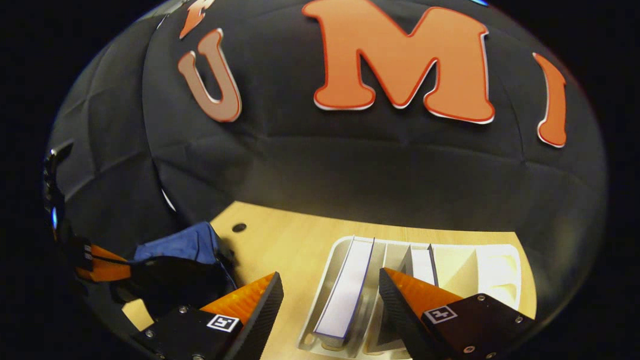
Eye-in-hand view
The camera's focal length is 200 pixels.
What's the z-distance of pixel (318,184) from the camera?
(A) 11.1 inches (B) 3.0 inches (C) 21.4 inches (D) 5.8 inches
(C) 21.4 inches

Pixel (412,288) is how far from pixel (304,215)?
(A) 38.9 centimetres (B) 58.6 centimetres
(B) 58.6 centimetres

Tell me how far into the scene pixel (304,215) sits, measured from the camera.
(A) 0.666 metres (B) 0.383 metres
(A) 0.666 metres

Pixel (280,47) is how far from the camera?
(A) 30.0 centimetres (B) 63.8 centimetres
(A) 30.0 centimetres

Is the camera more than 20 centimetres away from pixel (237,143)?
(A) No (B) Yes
(B) Yes

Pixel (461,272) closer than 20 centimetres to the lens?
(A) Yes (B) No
(B) No

